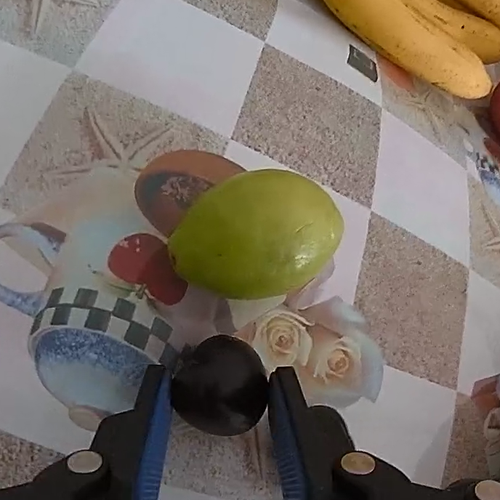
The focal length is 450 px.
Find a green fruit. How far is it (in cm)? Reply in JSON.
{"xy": [257, 235], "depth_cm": 12.2}
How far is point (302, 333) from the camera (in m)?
0.155
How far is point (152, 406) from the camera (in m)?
0.101
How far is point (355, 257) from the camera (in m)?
0.174
